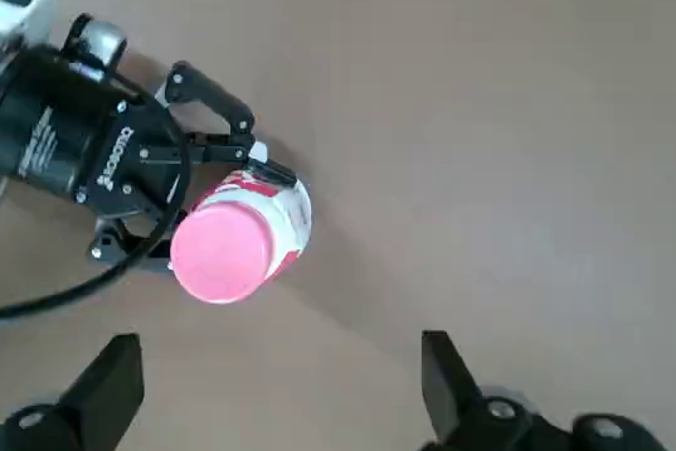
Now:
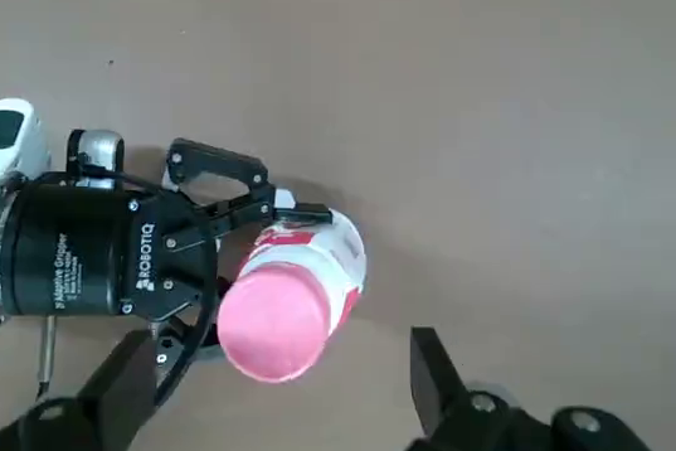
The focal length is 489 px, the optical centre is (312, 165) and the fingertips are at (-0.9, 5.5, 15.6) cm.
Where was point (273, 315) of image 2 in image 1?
[224, 246]
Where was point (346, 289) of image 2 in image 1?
[289, 248]
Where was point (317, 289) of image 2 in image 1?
[269, 237]
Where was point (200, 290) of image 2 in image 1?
[156, 205]
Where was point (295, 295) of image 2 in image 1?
[248, 236]
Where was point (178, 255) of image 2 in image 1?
[145, 166]
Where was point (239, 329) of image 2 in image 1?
[191, 248]
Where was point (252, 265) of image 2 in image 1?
[218, 197]
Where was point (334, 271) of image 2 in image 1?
[285, 228]
